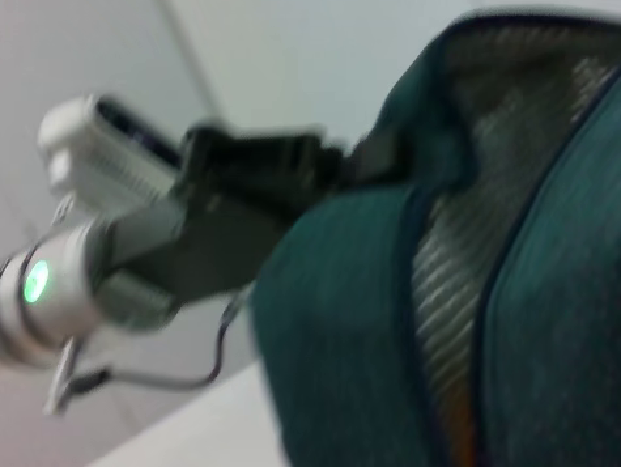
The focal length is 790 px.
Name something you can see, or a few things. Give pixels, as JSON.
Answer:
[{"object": "bag", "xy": [602, 325]}]

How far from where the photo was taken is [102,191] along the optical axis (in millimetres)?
395

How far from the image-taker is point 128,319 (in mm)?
346

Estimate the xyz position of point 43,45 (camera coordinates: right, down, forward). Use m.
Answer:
(-0.417, -0.295, 1.244)

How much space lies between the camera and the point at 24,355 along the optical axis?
1.231 feet

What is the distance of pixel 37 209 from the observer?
127.8 centimetres

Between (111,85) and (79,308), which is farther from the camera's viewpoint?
(111,85)

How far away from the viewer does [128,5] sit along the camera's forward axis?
1262 mm

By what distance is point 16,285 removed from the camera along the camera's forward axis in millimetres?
365

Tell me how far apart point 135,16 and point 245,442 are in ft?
2.900

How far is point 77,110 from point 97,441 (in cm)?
107.8

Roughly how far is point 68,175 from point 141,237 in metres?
0.085

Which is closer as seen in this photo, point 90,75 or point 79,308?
point 79,308

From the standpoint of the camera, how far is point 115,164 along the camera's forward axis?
1.281 ft

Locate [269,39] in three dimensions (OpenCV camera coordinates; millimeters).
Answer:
(-47, -224, 912)

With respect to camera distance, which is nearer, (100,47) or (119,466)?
(119,466)

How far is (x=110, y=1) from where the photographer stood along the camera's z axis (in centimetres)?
125.5

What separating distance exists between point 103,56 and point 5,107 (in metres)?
0.170
